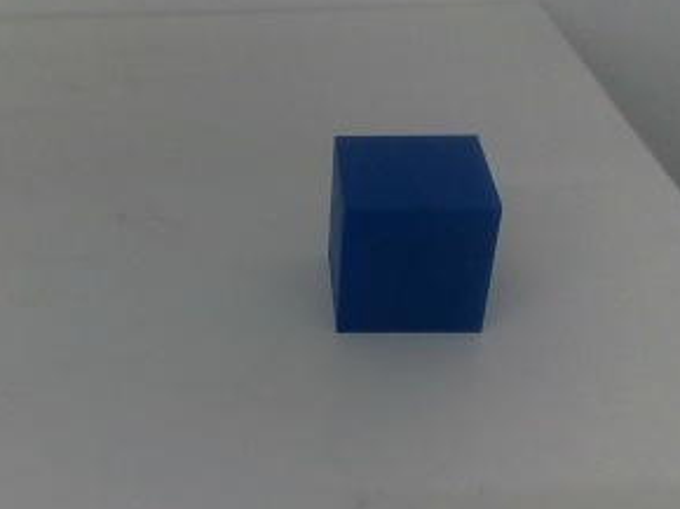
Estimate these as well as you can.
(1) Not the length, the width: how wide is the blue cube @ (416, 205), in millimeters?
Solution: 54 mm
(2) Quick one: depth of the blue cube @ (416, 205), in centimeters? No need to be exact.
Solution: 34 cm
